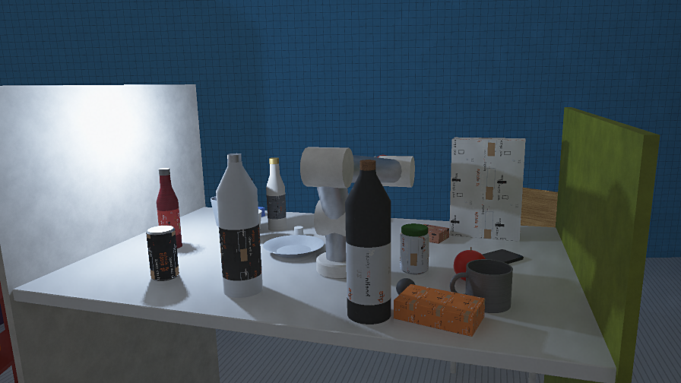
- between the can at (163, 253) and the box at (486, 188) which is further from camera
- the box
- Next: depth of the point at (397, 268) minus depth of the point at (376, 265). (in inches)
- 12.1 inches
- Is the separation between the point at (226, 248) and the camera under 80 inches? Write 1 for yes and 0 for no.
- 1
- The bottle at (168, 205) further away than the point at (582, 248)? Write 1 for yes and 0 for no.
- 1
- Is the point at (126, 100) nearer than 20 inches to the camera or not? Write 1 for yes and 0 for no.
- 0
- At what distance from the camera does the point at (552, 368) appear (inches)?
- 32.0 inches
- Checking: how far is the box at (486, 188) from the bottle at (168, 205) (inches)?
- 35.8 inches
